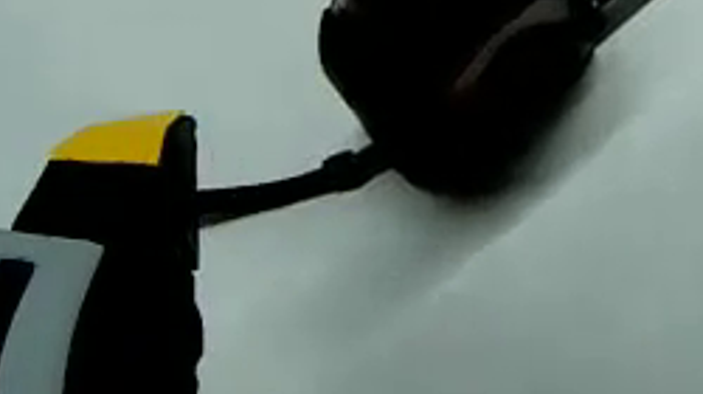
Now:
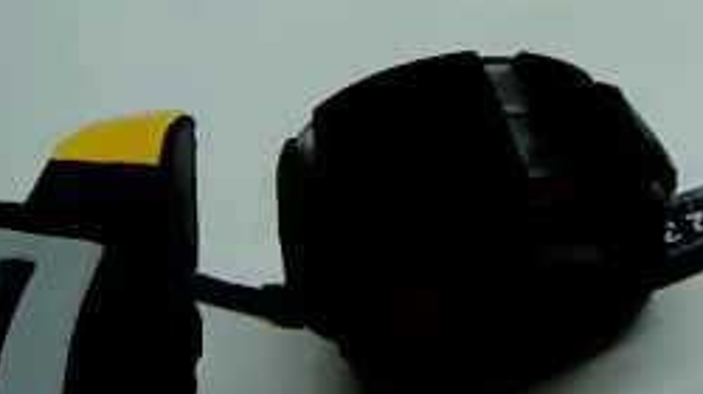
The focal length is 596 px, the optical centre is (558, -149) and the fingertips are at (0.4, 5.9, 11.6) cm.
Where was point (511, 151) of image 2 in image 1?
out of view
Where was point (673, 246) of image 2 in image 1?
[597, 7]
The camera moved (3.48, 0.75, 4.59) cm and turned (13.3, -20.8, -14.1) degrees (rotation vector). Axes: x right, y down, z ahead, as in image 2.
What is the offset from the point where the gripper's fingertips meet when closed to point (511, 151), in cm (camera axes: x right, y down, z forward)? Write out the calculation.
Match in image 1: out of view, so can't triangulate
Estimated depth ~ 8.9 cm
Right of the camera ~ -0.8 cm
Down from the camera ~ 4.9 cm
From the fingertips = (right, down, depth) - fingertips = (-0.8, 4.9, 8.9) - (0.4, 5.9, 11.6) = (-1.2, -1.0, -2.7) cm
Between the fingers? maybe
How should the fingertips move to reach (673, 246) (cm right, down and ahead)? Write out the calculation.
Match in image 1: (597, 7)
Lens distortion: too large to triangulate
Estimated depth ~ 14.1 cm
Right of the camera ~ 3.3 cm
Down from the camera ~ 11.3 cm
From the fingertips = (right, down, depth) - fingertips = (3.3, 11.3, 14.1) - (0.4, 5.9, 11.6) = (2.9, 5.4, 2.5) cm
Between the fingers? no
